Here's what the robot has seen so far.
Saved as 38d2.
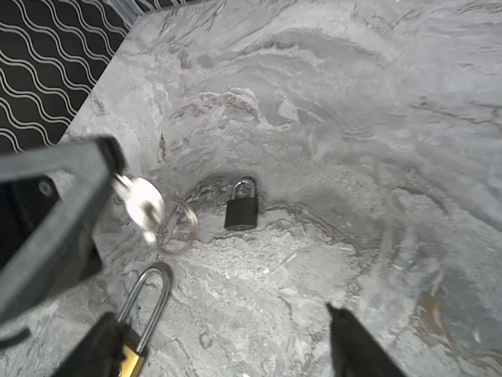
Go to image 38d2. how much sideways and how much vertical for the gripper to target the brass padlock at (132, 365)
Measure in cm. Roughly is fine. About 8 centimetres left and 22 centimetres down.
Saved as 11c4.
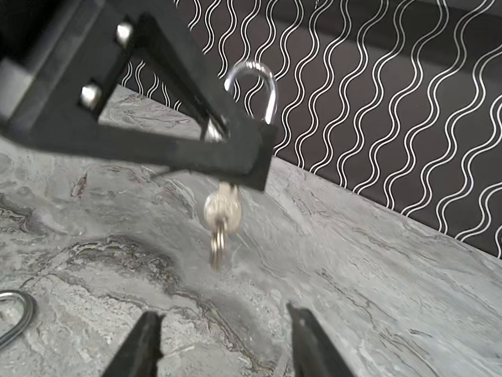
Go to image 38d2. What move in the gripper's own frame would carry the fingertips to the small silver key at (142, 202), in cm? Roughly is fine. Shift 3 centimetres left, 1 centimetre up and 4 centimetres forward.
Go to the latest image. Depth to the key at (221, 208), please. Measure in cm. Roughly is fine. The depth is 13 centimetres.
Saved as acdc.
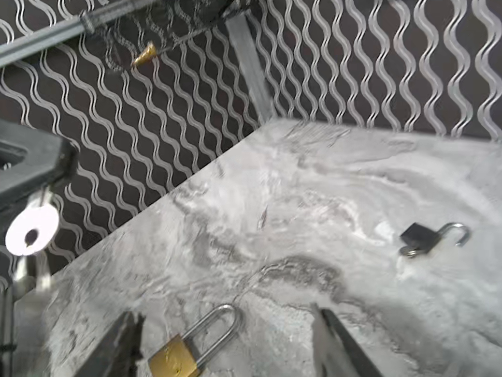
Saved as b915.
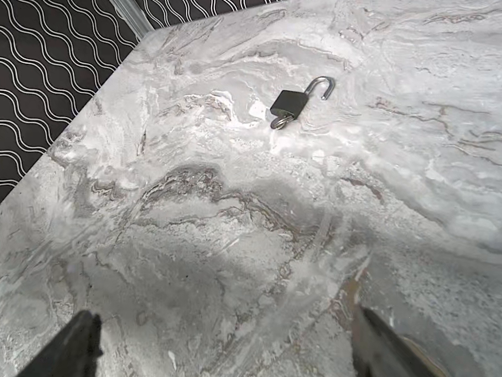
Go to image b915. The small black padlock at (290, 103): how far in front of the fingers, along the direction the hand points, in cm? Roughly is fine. About 26 centimetres along the axis.
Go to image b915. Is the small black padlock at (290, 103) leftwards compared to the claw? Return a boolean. False
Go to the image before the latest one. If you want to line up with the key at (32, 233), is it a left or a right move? Left, judging by the image.
